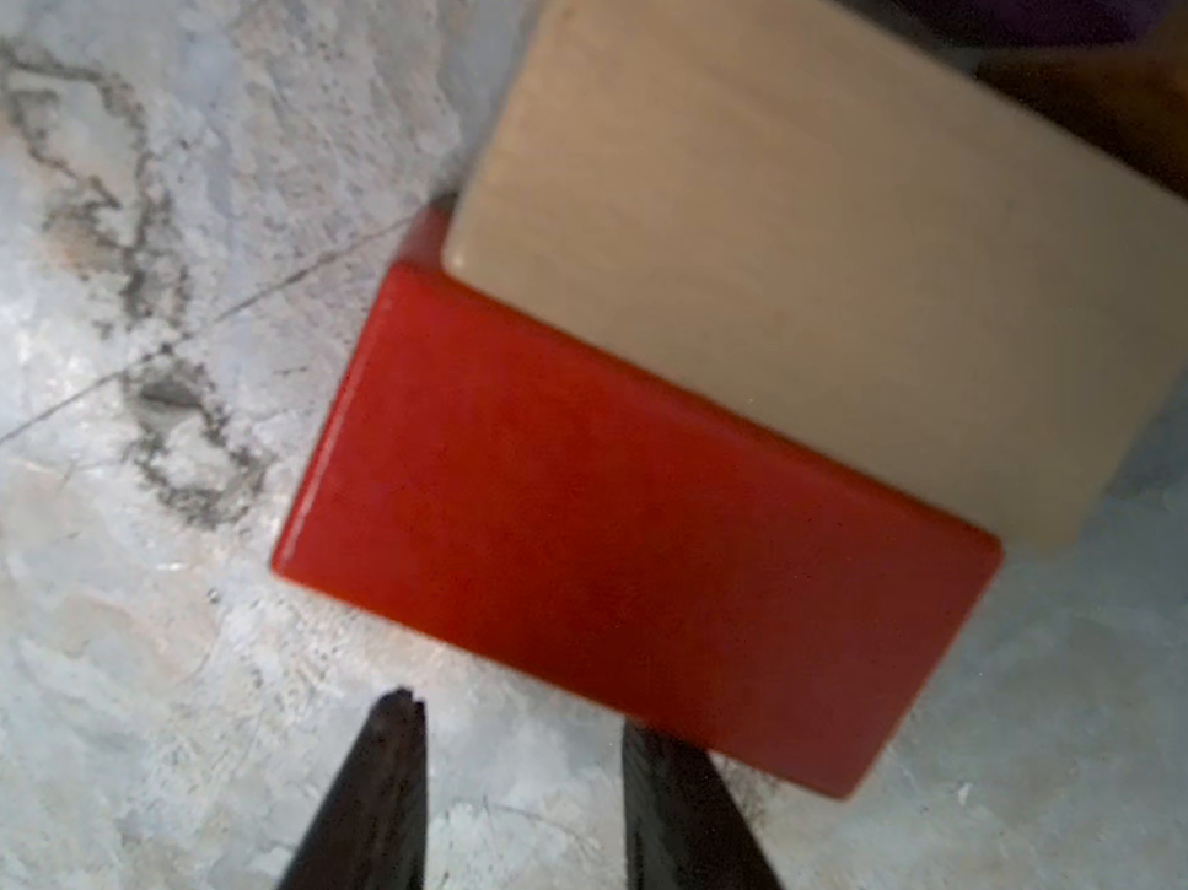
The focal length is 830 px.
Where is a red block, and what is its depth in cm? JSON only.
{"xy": [625, 528], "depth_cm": 8.0}
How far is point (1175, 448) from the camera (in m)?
0.104
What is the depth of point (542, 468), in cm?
7.7
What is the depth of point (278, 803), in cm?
11.0
